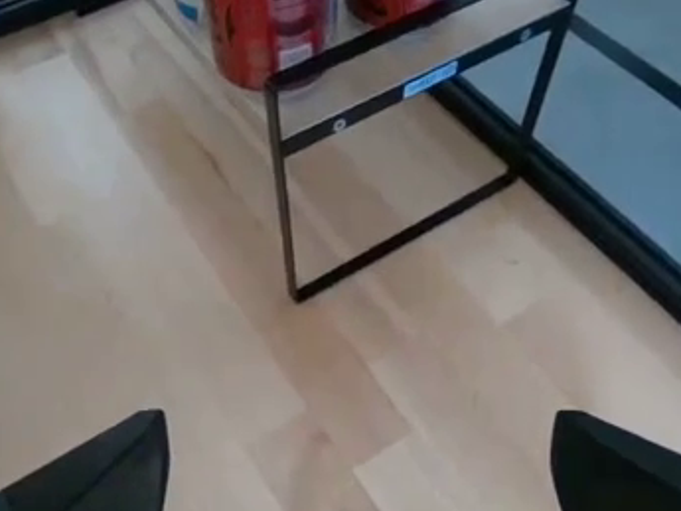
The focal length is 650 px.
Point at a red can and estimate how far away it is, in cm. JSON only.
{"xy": [269, 16], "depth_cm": 29.3}
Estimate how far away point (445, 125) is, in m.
0.53
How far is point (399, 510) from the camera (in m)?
0.38
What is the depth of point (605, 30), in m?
1.83
